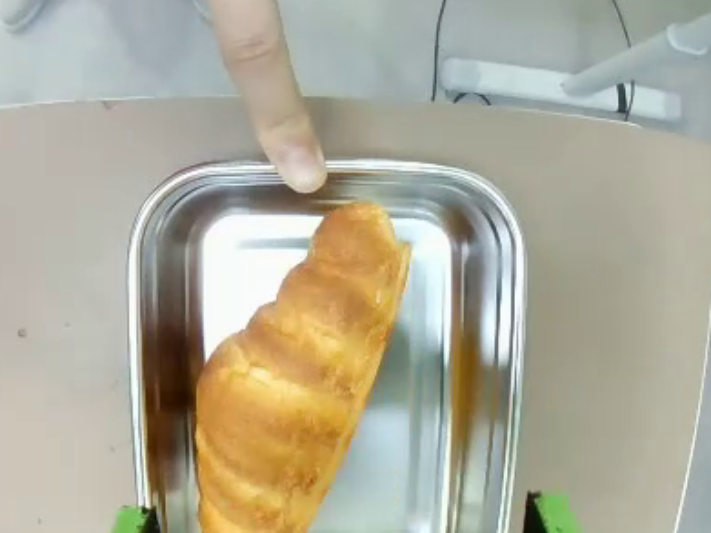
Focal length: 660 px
Of the point at (199, 102) and the bread at (295, 395), which lies nearer to the camera? Use a full sentence.
Of the two, the point at (199, 102) and the bread at (295, 395), the one nearest the camera is the bread at (295, 395).
Is the container at (486, 430) nearer than 40 centimeters to the camera or not? Reply YES or NO.
YES.
What's the camera depth reading for the point at (579, 11)? (Unit: centimeters) Use a full sentence.
The photo places the point at (579, 11) at a depth of 112.8 centimeters.
Which is nearest the camera out of the point at (600, 8) and the point at (555, 508)? Use a full sentence.
Between the point at (600, 8) and the point at (555, 508), the one closer to the camera is the point at (555, 508).
What's the depth of the point at (582, 384) in this frame? (Unit: centimeters) Use a full sentence.
The point at (582, 384) sits 26.9 centimeters from the camera.
For the log: distance between the bread at (295, 395) and the container at (486, 430)? (Unit: centimeters) Use a full sentence.
From the bread at (295, 395) to the container at (486, 430) it is 7.9 centimeters.
